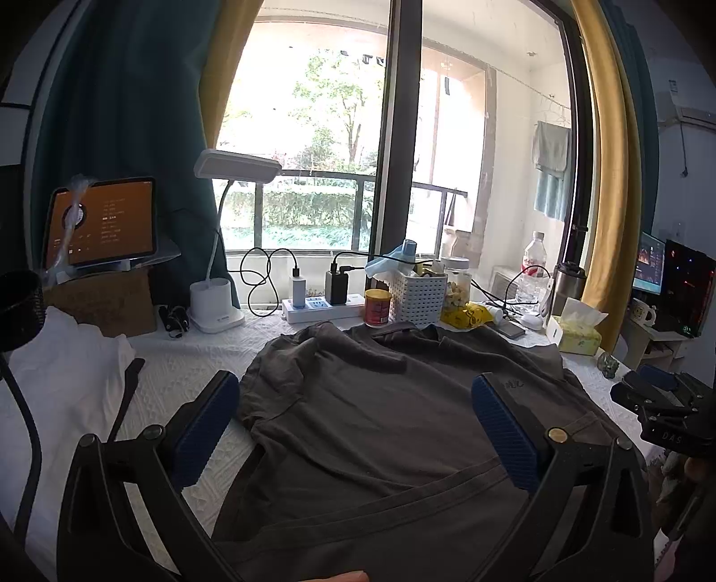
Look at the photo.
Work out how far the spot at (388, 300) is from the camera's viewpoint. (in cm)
56.2 centimeters.

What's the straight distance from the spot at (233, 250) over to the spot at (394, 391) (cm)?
173.7 centimeters.

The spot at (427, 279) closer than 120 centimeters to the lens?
Yes.

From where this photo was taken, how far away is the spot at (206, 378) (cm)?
34.7 centimeters.

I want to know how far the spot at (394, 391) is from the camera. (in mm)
373 millimeters.

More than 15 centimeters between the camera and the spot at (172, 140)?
Yes.

